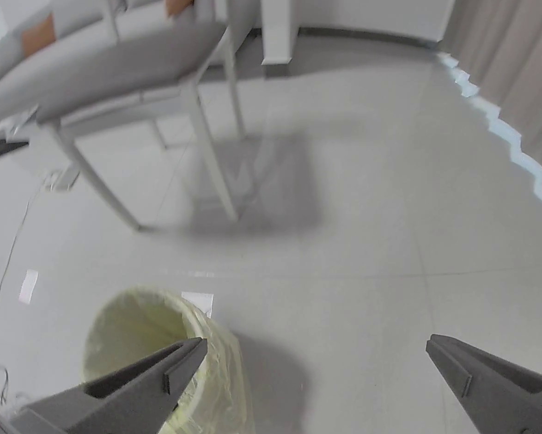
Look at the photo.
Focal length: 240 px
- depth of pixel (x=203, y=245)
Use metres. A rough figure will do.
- 0.67 m
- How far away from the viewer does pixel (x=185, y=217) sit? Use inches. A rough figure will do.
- 29 in
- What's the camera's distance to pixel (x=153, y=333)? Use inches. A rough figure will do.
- 16 in
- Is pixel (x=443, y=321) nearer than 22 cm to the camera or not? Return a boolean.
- False
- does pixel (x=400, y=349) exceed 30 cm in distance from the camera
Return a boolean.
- True
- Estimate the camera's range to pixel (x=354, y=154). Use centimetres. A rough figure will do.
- 80 cm
